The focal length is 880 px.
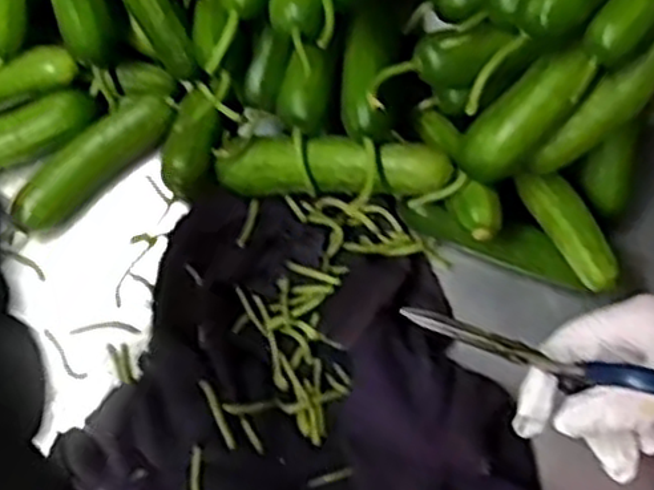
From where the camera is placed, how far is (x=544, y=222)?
504 millimetres

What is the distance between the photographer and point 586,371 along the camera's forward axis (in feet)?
1.381

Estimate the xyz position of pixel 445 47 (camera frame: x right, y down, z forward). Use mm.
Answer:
(64, -106, 465)

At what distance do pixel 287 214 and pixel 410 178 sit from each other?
0.284ft

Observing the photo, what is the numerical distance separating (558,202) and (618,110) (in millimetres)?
64

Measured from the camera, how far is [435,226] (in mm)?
523

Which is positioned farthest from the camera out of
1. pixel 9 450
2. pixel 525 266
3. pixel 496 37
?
pixel 525 266

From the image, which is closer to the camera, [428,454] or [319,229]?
[428,454]

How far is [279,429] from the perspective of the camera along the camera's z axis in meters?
0.513

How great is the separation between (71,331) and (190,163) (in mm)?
124

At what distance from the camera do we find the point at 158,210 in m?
0.558

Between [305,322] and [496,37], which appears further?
[305,322]

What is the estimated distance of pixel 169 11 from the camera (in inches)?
20.46

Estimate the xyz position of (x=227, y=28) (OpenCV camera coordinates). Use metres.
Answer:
(-0.056, -0.123, 0.493)

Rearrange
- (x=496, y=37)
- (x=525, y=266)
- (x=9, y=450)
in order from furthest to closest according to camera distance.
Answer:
(x=525, y=266)
(x=496, y=37)
(x=9, y=450)

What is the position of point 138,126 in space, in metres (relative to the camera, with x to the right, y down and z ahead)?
(-0.116, -0.073, 0.542)

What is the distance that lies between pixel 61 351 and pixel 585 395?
304 millimetres

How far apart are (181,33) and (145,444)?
23.9 centimetres

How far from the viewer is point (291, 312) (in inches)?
20.53

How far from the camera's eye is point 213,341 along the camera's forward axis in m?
0.518

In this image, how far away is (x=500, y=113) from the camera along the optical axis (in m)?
0.463

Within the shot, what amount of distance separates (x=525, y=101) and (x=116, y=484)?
0.303 meters
